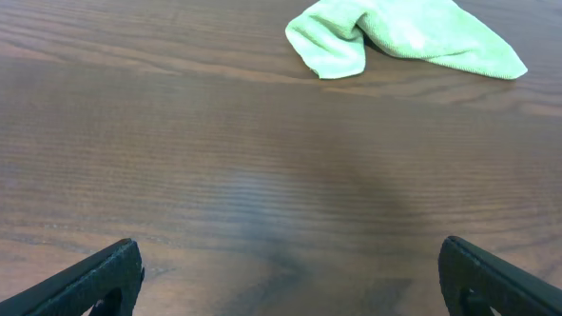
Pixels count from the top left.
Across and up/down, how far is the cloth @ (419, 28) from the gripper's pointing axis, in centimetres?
The sideways and vertical offset from the gripper's axis to the cloth @ (419, 28) is 15.4 centimetres to the right and 5.1 centimetres up.
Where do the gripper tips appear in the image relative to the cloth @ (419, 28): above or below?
In the image, the gripper tips are below the cloth @ (419, 28).
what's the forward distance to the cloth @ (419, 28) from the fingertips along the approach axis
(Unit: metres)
Along the tool axis, the cloth @ (419, 28) sits beyond the tool tip by 0.312 metres.
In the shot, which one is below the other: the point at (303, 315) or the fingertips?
The point at (303, 315) appears below the fingertips in the shot.
